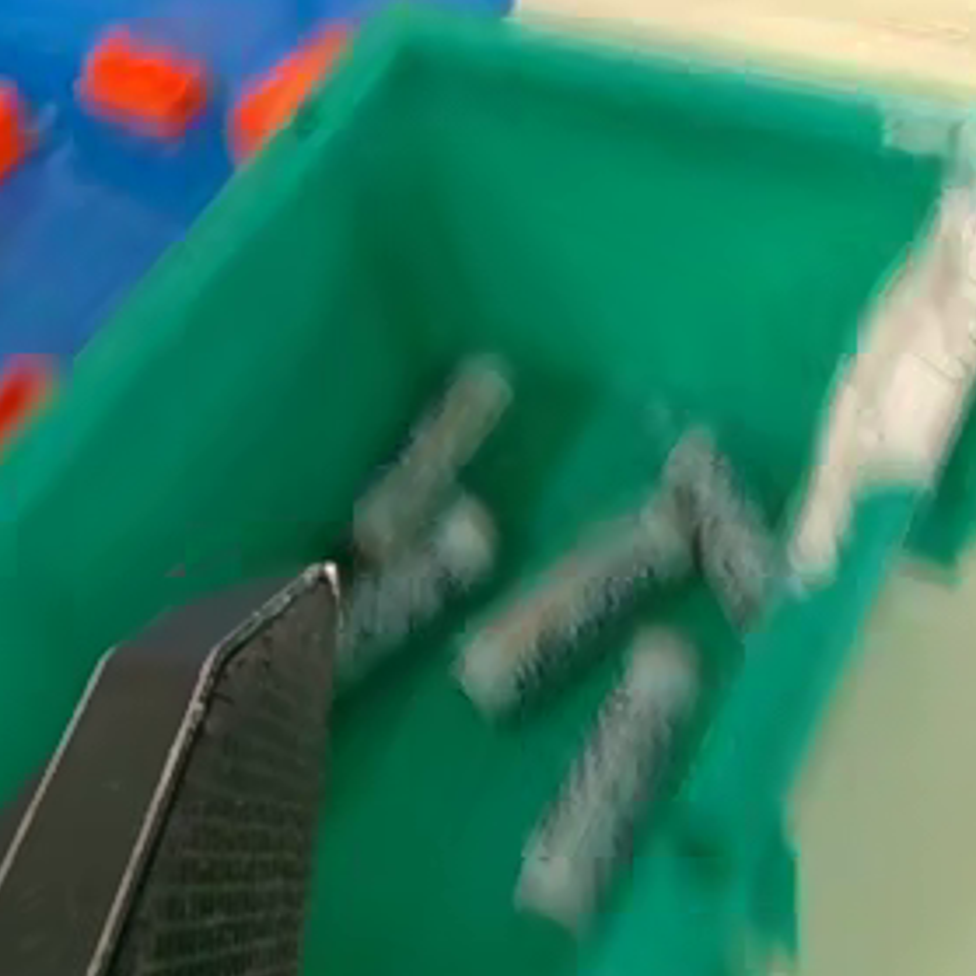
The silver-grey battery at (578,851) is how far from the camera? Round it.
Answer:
The camera is 21 centimetres from the silver-grey battery at (578,851).
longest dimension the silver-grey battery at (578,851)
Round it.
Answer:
Approximately 5 centimetres.
